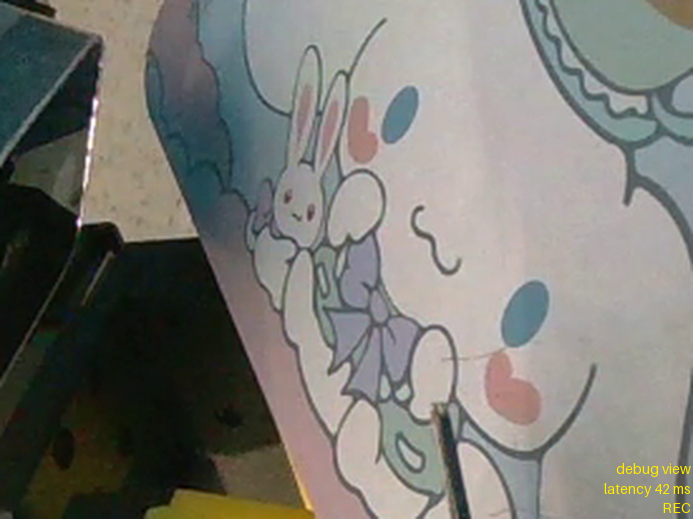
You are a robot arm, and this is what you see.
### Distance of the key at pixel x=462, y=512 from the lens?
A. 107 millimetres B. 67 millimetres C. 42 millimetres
A. 107 millimetres

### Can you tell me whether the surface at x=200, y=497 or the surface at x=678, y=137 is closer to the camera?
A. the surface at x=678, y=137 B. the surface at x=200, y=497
A. the surface at x=678, y=137

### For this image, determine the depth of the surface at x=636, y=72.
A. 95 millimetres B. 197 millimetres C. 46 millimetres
A. 95 millimetres

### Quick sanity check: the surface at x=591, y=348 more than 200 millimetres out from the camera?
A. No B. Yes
A. No

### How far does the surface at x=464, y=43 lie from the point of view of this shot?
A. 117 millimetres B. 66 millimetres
A. 117 millimetres

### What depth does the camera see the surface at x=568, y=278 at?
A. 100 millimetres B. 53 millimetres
A. 100 millimetres

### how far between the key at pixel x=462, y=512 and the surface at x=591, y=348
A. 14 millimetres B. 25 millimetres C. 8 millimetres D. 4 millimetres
B. 25 millimetres

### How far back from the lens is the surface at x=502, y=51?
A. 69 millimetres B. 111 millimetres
B. 111 millimetres

